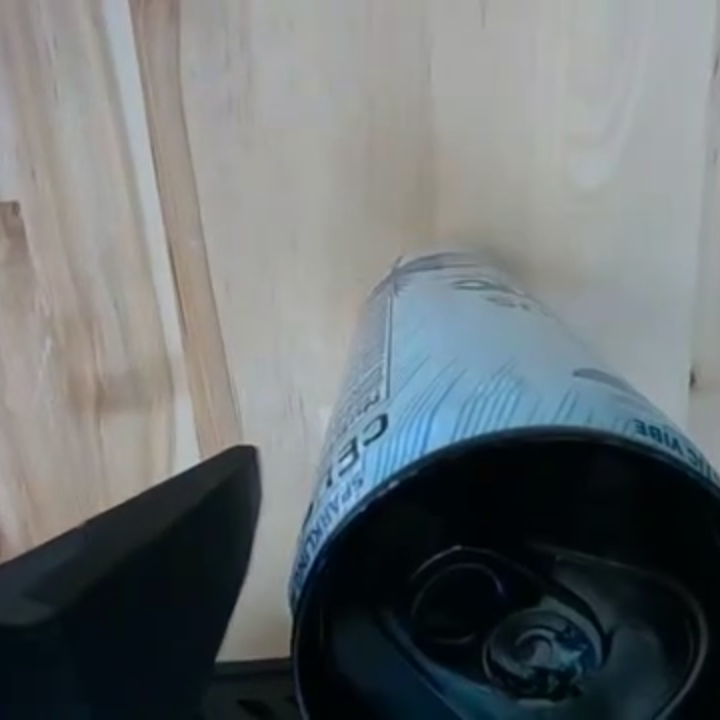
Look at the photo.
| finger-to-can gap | 4cm. |
